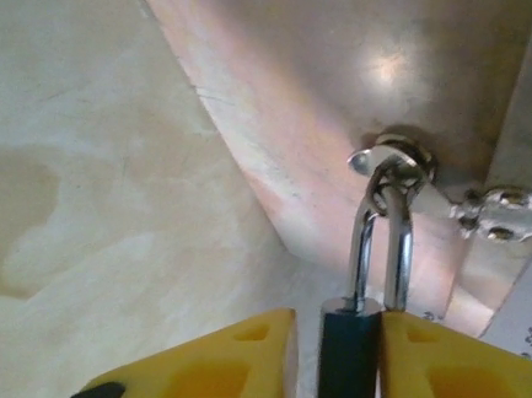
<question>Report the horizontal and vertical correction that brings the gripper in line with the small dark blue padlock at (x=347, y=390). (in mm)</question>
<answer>2 right / 2 down</answer>
